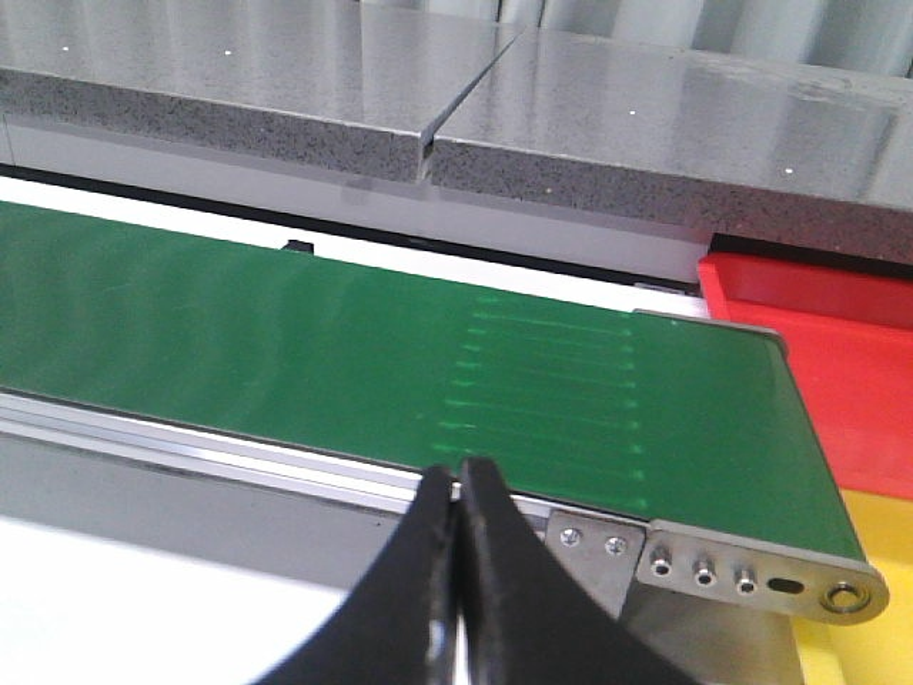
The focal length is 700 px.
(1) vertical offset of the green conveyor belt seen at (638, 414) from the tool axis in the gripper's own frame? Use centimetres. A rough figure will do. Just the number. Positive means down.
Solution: 7
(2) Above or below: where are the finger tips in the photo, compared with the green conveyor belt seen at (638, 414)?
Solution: below
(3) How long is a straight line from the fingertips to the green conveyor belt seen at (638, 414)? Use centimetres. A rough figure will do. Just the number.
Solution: 19
